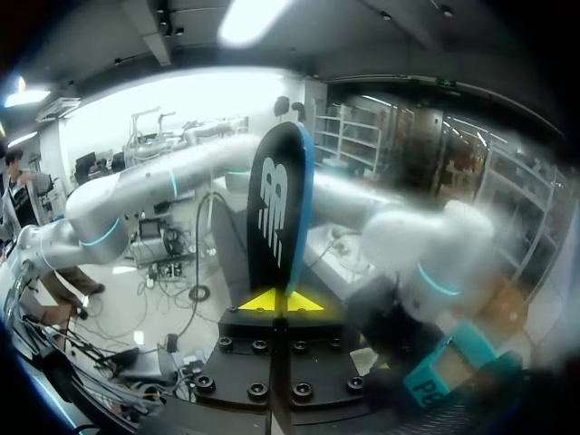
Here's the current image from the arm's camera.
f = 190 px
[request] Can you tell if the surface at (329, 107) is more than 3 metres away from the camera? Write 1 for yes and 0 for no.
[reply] 1
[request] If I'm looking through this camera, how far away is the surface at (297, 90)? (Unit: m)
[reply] 4.23 metres.
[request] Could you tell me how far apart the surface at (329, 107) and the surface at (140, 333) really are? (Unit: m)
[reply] Just about 6.07 metres.
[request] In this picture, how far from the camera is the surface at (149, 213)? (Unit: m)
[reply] It's 1.77 metres away.
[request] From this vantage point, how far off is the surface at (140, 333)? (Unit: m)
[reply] Roughly 1.02 metres.
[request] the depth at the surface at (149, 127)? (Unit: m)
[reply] I'd estimate 2.80 metres.
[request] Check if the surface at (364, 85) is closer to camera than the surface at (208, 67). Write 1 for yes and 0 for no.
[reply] 0
